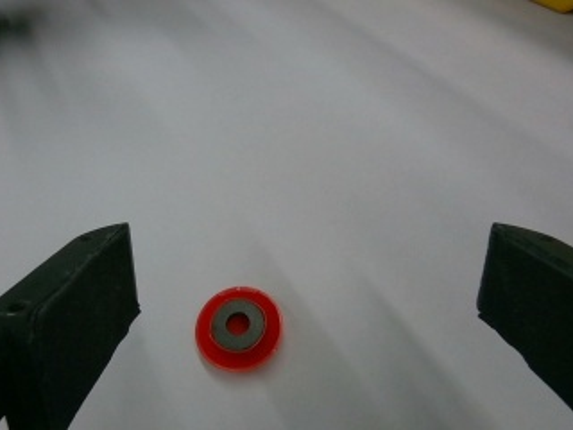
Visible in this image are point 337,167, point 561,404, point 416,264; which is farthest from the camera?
point 337,167

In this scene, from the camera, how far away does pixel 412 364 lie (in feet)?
0.409

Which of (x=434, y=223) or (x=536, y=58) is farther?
(x=536, y=58)

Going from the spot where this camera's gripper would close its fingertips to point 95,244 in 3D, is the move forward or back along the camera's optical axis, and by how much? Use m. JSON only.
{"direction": "back", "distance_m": 0.034}

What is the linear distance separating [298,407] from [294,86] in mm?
160

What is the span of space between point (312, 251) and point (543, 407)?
8.5 centimetres

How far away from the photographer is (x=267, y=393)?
0.121 m

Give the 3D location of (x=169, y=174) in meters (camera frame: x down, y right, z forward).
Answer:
(-0.019, -0.055, 0.179)

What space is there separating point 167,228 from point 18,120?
0.123 meters

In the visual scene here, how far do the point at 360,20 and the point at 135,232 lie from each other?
195 millimetres

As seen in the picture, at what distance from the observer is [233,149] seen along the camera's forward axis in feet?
0.611

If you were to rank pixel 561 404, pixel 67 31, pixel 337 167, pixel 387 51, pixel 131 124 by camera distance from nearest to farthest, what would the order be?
pixel 561 404
pixel 337 167
pixel 131 124
pixel 387 51
pixel 67 31

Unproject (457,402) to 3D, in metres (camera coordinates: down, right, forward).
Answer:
(0.056, 0.051, 0.118)

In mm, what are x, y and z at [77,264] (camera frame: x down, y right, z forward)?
(9, -39, 70)

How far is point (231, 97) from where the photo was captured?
0.688 ft

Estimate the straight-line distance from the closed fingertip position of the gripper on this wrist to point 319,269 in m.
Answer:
0.036

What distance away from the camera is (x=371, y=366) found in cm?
12.5

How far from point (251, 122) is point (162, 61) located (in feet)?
0.274

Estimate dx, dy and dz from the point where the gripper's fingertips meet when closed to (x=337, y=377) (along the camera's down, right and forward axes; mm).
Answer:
(43, 12, 11)

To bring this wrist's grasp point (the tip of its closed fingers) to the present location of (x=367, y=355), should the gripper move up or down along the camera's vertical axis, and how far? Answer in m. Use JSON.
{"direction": "down", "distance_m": 0.037}

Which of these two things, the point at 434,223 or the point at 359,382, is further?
the point at 434,223

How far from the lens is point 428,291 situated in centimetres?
13.9

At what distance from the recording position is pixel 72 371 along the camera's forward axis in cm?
6.5

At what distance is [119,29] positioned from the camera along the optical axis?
260 mm

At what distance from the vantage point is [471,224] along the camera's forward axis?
155 millimetres

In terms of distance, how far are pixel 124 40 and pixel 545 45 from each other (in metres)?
0.256

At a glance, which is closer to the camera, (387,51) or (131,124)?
(131,124)
